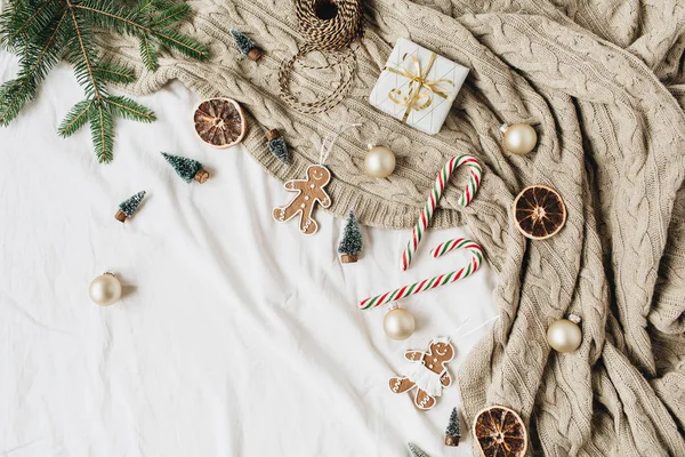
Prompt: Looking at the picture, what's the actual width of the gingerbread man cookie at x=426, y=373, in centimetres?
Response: 5.6 centimetres wide.

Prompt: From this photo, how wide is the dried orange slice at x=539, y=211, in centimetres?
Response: It's about 5.7 centimetres across.

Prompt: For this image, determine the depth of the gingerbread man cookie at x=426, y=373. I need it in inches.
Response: Maybe 34.3 inches.

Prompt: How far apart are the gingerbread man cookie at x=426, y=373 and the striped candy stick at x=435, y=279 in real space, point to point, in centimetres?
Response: Best guess: 10.1 centimetres.

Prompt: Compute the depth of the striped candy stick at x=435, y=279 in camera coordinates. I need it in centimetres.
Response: Around 88.7 centimetres.

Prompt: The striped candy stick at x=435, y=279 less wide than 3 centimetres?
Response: nope

